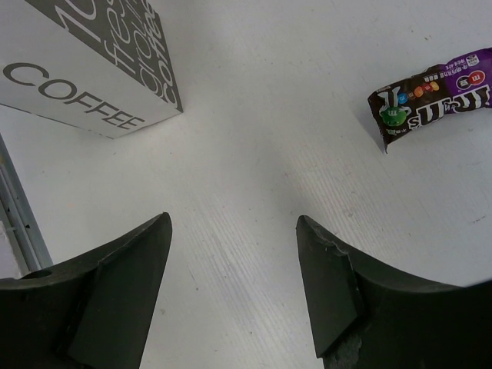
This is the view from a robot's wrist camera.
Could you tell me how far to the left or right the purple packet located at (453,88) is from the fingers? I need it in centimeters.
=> 18.7 cm right.
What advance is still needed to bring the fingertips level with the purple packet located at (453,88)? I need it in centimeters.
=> 15.3 cm.
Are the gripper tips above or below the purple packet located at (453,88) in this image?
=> Below.
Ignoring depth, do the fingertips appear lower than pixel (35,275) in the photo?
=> No.
